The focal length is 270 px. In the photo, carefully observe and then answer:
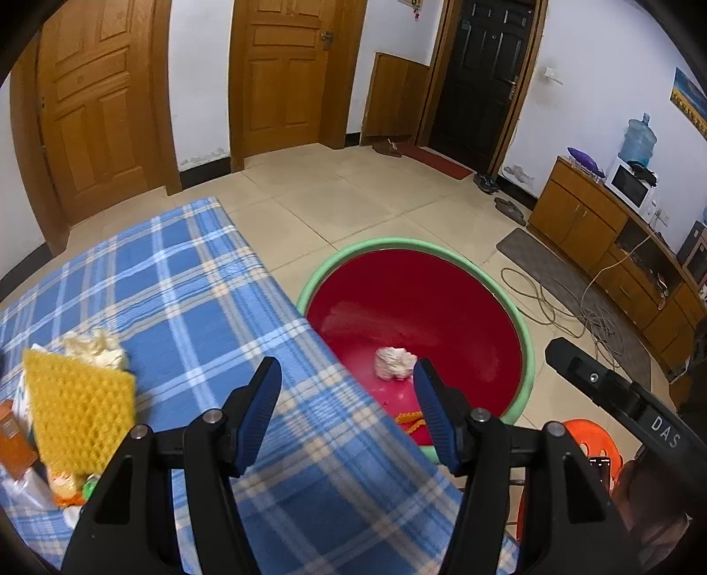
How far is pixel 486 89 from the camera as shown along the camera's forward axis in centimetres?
172.5

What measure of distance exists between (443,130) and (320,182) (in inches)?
66.90

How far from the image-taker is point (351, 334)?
415mm

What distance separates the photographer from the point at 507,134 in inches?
69.38

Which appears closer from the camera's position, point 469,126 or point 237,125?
point 237,125

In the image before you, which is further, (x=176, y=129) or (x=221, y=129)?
(x=221, y=129)

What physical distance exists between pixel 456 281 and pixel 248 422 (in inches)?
12.06

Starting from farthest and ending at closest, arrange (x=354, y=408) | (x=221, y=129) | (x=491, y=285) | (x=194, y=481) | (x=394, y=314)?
(x=221, y=129), (x=394, y=314), (x=491, y=285), (x=354, y=408), (x=194, y=481)

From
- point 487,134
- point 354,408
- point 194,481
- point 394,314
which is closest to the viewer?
point 194,481

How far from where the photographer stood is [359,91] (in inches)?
68.73

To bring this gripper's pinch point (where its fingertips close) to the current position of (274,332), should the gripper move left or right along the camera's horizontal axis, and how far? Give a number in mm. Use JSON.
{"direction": "left", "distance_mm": 58}

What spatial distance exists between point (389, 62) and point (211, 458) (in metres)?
2.52

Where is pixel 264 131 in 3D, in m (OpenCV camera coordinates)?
(-0.644, -1.205, 1.700)

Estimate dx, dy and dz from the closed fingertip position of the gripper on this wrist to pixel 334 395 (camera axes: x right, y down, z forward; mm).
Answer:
(-11, 34, 44)

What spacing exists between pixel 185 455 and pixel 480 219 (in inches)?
71.85

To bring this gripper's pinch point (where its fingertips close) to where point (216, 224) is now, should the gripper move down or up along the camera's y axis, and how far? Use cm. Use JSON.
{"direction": "up", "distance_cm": 11.5}

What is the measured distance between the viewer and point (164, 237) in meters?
0.26

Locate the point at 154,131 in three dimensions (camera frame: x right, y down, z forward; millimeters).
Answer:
(-1198, -987, 1108)

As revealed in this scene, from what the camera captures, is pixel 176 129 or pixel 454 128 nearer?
pixel 176 129

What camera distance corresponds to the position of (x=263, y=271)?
242mm

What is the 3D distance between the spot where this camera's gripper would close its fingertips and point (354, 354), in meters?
0.31

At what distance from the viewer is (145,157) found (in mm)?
1183

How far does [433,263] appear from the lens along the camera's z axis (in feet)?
1.07

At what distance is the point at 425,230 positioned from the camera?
1351mm

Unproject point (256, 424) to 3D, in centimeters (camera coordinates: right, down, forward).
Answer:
(-3.2, 4.4, 8.0)

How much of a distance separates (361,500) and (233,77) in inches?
71.44

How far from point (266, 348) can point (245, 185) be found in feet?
5.10
